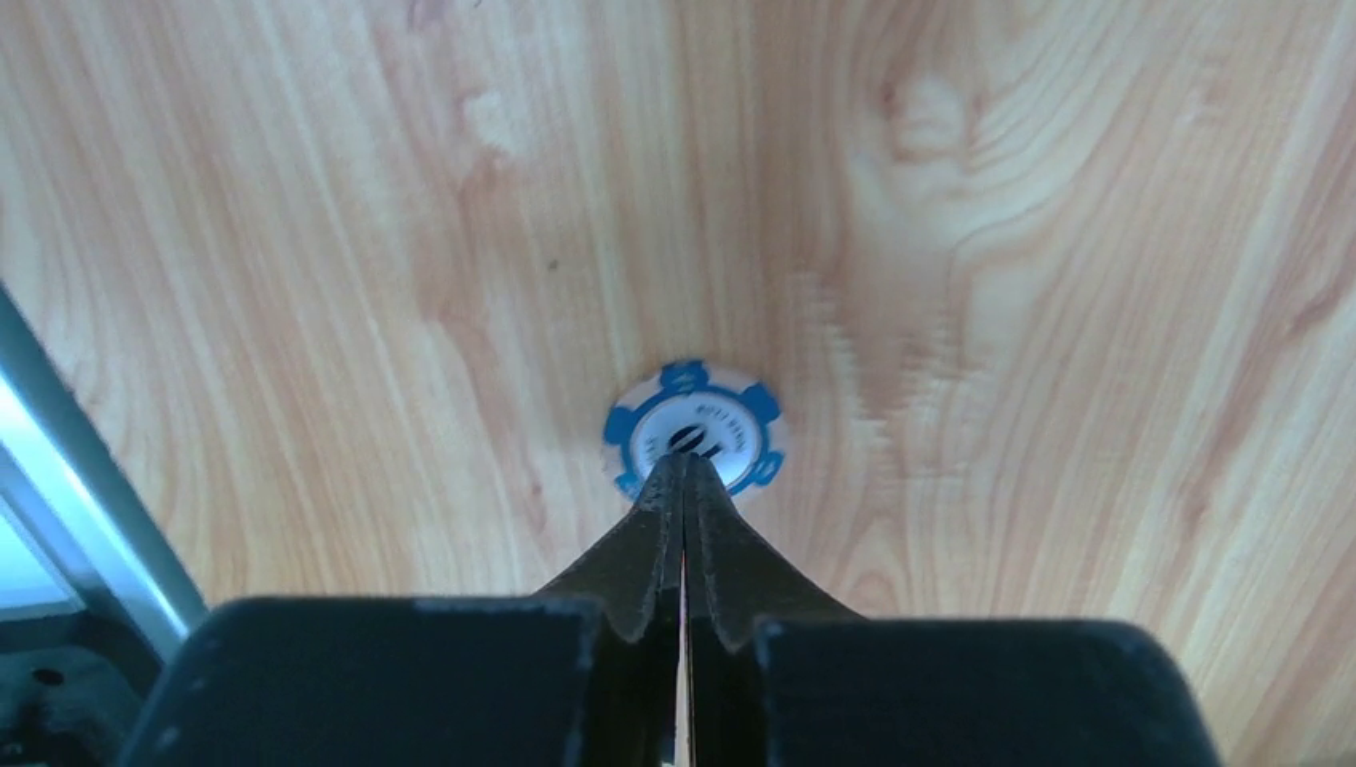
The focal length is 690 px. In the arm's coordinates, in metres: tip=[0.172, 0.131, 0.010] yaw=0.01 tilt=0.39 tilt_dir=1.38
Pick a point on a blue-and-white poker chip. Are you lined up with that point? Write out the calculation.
Blue-and-white poker chip: pixel (712, 419)
Spot straight below the gripper: (682, 456)
Error right in the picture ≈ 0.006 m
Error up in the picture ≈ 0.013 m
Picture right, in the arm's axes = (cos(yaw), sin(yaw)) = (cos(0.01), sin(0.01)) = (1.000, 0.010)
Picture up, in the arm's axes = (-sin(yaw), cos(yaw)) = (-0.010, 1.000)
Move = error right * picture right + error up * picture up = 0.006 * (1.000, 0.010) + 0.013 * (-0.010, 1.000) = (0.006, 0.013) m
New position = tip + move = (0.172, 0.131) + (0.006, 0.013) = (0.178, 0.144) m
Length of the move = sqrt(0.006^2 + 0.013^2) = 0.014 m
Lined up (within 0.02 m)? 0.014 < 0.02, so yes
